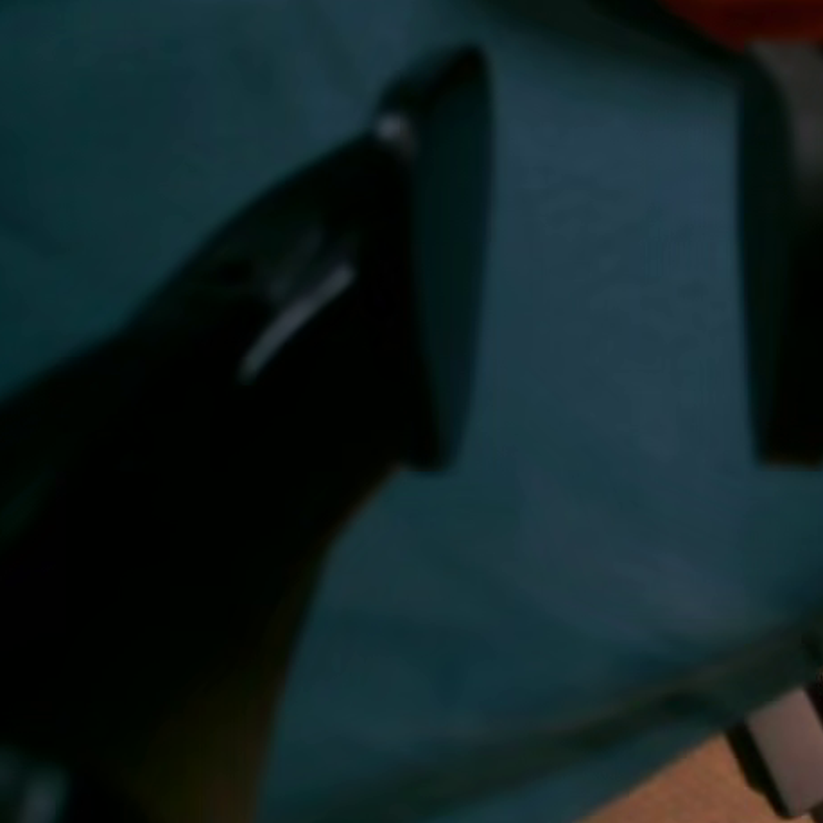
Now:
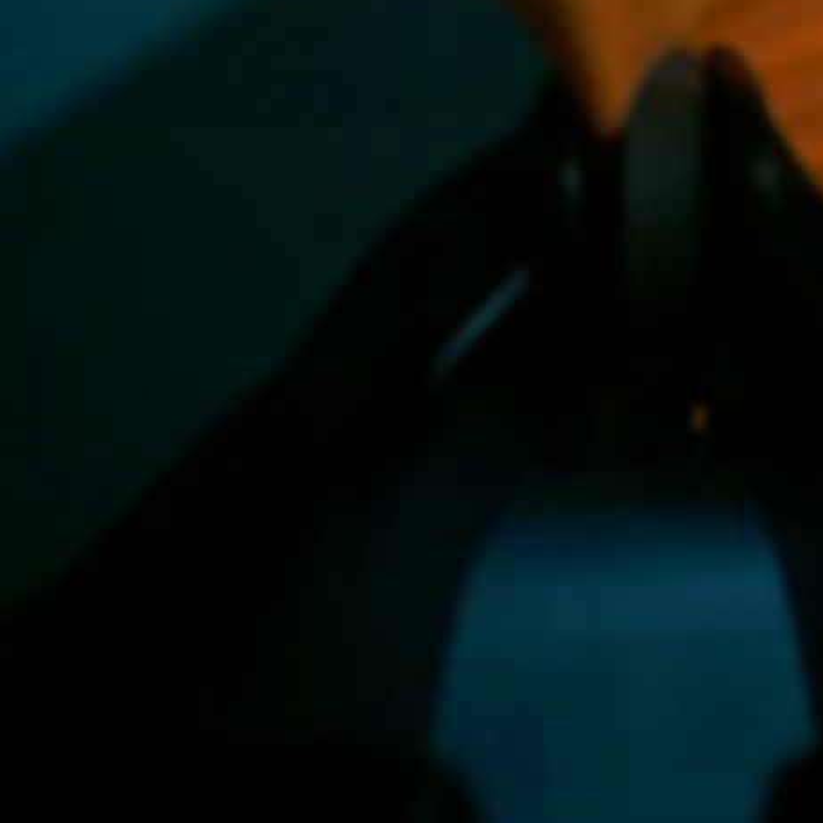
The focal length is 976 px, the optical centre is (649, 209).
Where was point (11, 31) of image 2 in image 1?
out of view
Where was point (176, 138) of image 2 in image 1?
out of view
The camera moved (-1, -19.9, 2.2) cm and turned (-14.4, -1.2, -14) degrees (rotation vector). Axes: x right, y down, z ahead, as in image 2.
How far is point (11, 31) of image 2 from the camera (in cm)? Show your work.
In image 1: out of view, so can't triangulate
Depth ≈ 16.3 cm
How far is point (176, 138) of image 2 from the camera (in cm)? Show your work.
In image 1: out of view, so can't triangulate
Depth ≈ 16.5 cm
